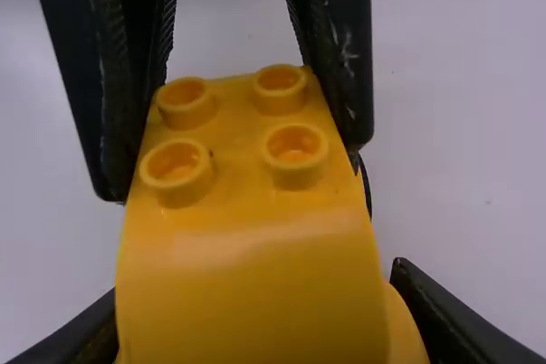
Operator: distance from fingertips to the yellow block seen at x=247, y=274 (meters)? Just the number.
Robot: 0.052
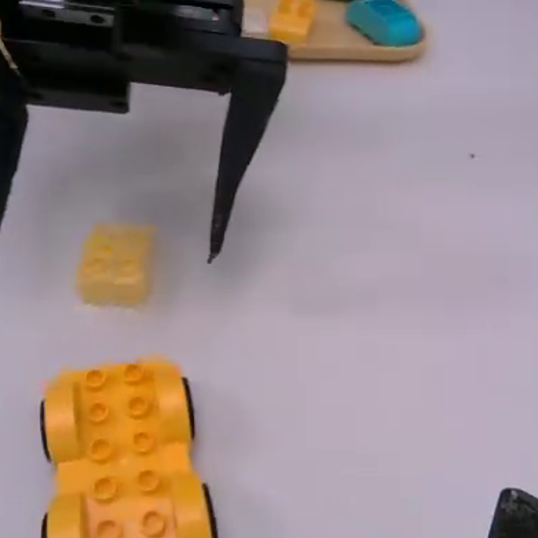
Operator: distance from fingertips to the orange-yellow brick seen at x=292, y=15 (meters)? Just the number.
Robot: 0.449
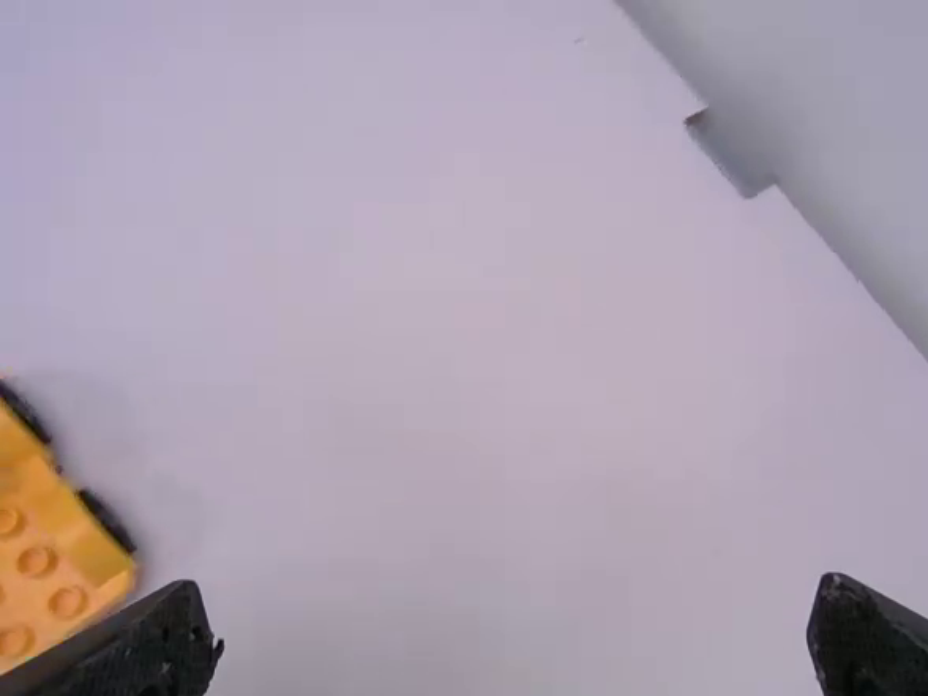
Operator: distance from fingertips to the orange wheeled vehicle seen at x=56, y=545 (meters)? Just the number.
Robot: 0.164
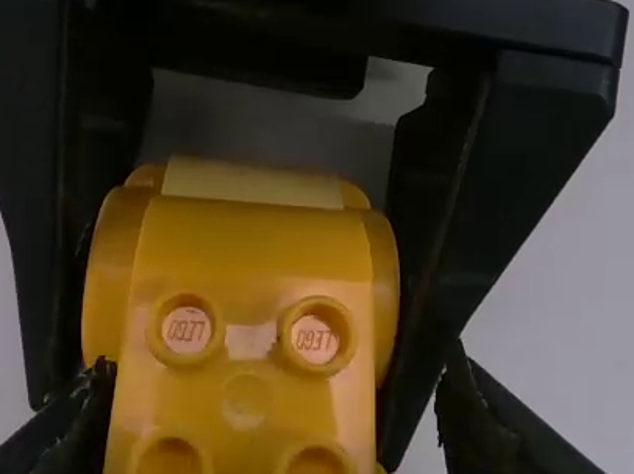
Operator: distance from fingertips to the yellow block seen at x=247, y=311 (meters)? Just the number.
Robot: 0.019
